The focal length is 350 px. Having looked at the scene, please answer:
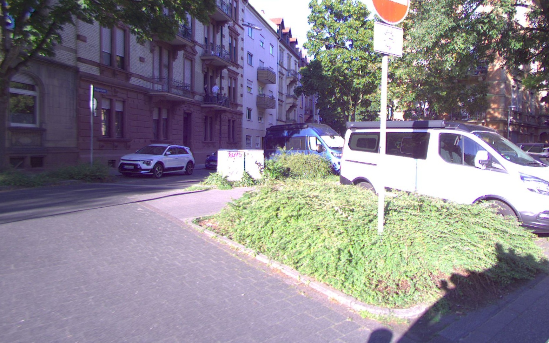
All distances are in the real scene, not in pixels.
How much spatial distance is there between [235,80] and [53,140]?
66.2 ft

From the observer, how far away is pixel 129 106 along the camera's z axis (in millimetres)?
20024

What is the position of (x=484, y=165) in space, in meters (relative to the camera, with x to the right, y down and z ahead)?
(3.78, -0.10, 6.07)

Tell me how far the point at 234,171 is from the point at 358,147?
465 cm

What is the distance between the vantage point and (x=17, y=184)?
406 inches

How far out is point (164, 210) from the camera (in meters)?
7.30

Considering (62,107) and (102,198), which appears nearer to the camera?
(102,198)

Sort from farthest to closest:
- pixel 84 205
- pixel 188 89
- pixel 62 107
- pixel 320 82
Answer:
pixel 320 82 → pixel 188 89 → pixel 62 107 → pixel 84 205

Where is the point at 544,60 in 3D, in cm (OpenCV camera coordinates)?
(1174, -465, 1435)

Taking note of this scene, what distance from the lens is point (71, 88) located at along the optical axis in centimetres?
1652

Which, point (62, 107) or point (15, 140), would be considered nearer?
point (15, 140)

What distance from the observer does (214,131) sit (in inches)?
1185

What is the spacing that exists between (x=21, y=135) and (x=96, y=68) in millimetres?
4881

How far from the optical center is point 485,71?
2458 centimetres

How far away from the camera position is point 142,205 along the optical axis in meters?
7.88

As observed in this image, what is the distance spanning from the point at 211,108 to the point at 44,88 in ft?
43.5

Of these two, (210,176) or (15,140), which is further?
(15,140)

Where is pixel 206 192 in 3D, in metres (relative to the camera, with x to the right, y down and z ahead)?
(-1.87, 0.55, 9.83)

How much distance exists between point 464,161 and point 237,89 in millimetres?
29446

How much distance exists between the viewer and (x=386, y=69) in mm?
3786

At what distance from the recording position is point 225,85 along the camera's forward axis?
31.4 m

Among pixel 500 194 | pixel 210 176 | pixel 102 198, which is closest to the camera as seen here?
pixel 500 194

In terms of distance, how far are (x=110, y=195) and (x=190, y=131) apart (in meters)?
18.2
